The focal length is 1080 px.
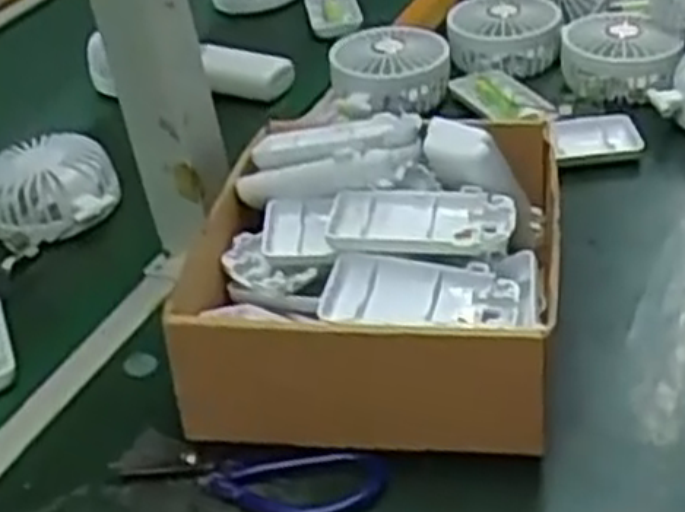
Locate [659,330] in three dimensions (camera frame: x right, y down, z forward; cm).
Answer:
(16.8, 3.9, 56.2)

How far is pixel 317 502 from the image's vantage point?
0.49 meters

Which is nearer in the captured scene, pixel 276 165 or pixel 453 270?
pixel 453 270

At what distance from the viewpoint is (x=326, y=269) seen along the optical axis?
0.56 m

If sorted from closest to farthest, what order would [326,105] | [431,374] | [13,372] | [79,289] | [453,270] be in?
[431,374], [453,270], [13,372], [79,289], [326,105]

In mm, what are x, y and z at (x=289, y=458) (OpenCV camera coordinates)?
(-24, 94, 505)

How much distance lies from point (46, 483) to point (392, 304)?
0.599ft

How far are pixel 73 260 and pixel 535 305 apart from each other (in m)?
0.32

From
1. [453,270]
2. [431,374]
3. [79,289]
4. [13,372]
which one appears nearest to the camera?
[431,374]

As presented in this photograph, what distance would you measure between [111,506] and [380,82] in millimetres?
367

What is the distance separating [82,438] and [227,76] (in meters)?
0.39

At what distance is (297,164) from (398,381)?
6.46 inches

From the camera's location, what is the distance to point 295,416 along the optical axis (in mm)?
496

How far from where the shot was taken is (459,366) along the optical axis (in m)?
0.46

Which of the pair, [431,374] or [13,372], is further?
[13,372]

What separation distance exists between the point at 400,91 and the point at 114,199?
0.696ft

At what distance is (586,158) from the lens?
0.70 metres

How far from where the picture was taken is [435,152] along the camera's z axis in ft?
1.87

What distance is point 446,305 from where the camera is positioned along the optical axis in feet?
1.75

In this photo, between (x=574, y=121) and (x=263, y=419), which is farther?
(x=574, y=121)

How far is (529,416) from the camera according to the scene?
1.560ft

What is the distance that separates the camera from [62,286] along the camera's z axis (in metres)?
0.69

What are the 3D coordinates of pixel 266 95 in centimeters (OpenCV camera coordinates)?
(-5.9, -12.5, 83.7)
